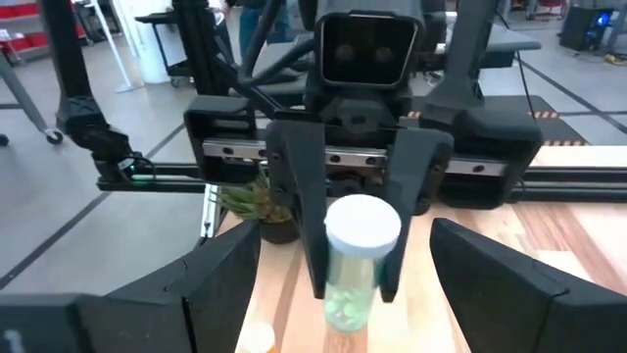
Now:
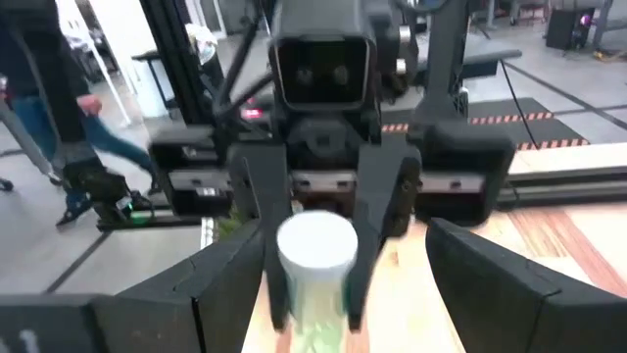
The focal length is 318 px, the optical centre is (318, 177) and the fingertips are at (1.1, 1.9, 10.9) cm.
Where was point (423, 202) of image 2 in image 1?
[445, 183]
